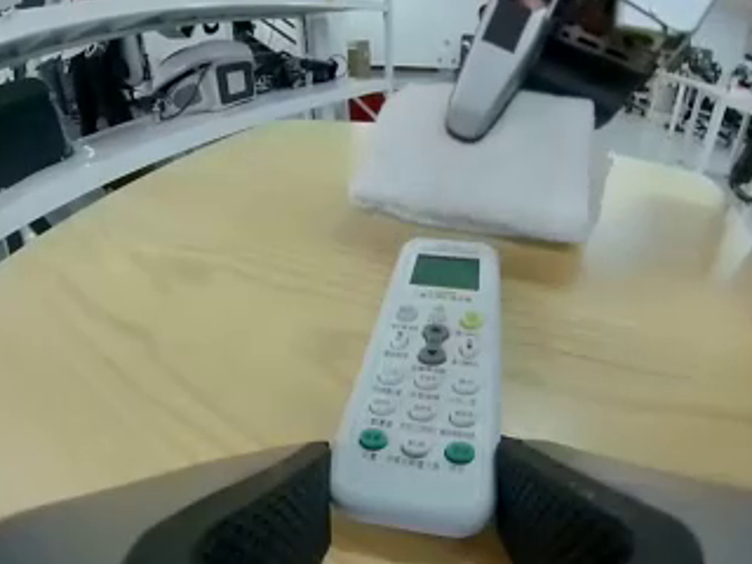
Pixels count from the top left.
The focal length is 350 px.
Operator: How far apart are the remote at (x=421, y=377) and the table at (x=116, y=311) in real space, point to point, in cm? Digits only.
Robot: 18.4
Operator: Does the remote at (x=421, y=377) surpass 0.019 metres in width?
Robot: Yes.
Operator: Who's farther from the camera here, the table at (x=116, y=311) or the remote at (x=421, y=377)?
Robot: table
